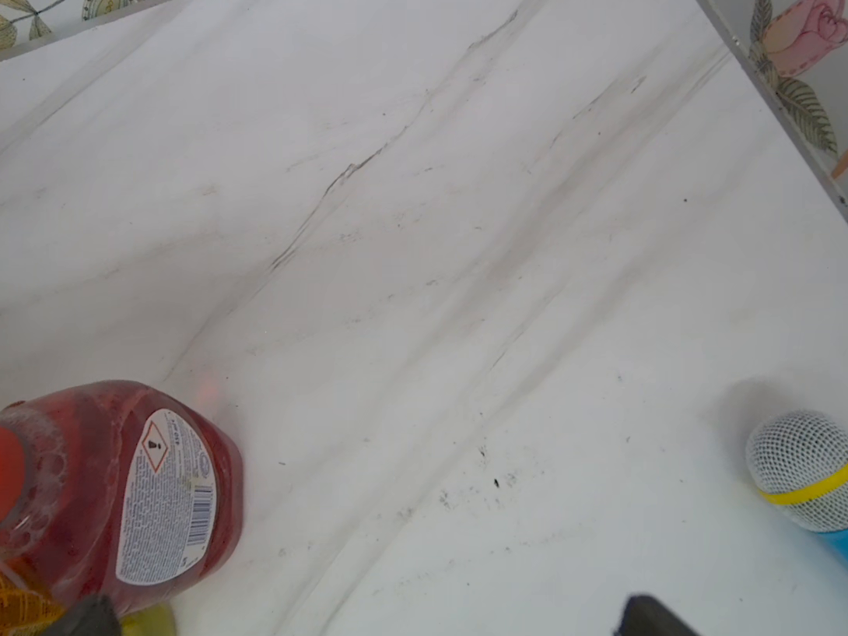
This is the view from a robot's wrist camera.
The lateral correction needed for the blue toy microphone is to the right.
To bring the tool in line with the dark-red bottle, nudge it left.
